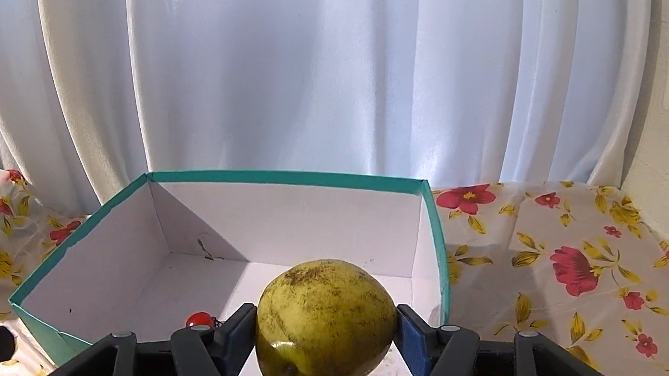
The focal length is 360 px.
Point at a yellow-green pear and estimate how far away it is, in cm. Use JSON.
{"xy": [325, 325], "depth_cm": 10.7}
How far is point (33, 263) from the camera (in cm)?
38.9
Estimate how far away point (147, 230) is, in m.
0.358
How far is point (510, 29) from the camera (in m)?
0.337
